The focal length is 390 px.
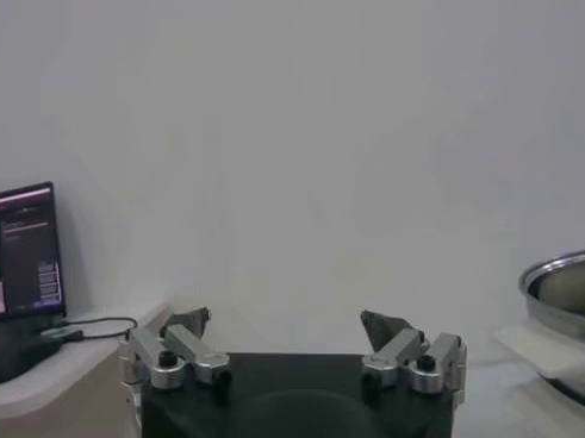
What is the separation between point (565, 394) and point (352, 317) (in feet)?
1.216

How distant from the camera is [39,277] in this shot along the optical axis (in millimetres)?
662

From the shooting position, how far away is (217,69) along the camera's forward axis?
665 mm

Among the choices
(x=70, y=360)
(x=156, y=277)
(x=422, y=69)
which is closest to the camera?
(x=70, y=360)

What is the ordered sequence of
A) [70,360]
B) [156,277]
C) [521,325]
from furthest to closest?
[156,277]
[70,360]
[521,325]

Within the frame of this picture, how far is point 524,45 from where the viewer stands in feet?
2.061

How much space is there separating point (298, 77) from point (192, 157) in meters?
0.226

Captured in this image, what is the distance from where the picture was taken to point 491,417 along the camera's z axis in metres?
0.531

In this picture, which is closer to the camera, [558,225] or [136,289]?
[558,225]

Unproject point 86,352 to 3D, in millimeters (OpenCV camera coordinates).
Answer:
(-258, 167, 473)

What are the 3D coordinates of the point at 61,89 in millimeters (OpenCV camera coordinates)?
(-421, -235, 686)

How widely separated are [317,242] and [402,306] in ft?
0.588

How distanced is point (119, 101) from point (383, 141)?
0.464m

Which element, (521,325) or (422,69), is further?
(422,69)

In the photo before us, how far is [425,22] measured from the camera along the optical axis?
636 mm

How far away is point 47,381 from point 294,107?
20.40 inches

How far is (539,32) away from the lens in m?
0.625

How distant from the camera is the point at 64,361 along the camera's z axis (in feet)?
1.498

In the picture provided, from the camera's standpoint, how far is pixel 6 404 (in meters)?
0.364

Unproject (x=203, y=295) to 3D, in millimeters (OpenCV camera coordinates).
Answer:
(-161, 138, 696)

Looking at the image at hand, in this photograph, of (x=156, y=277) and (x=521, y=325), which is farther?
(x=156, y=277)

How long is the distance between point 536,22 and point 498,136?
181 millimetres

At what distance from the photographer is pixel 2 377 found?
0.416 meters
